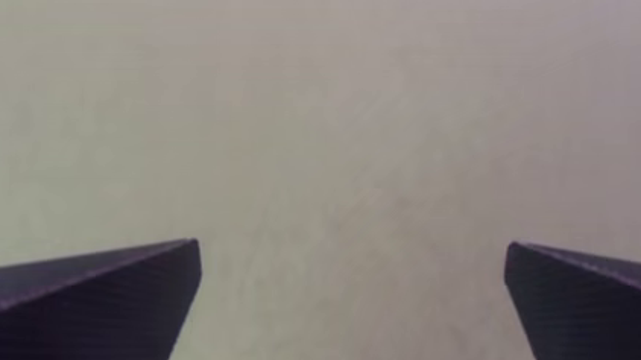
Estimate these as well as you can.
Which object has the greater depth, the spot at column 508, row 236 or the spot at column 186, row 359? The spot at column 508, row 236.
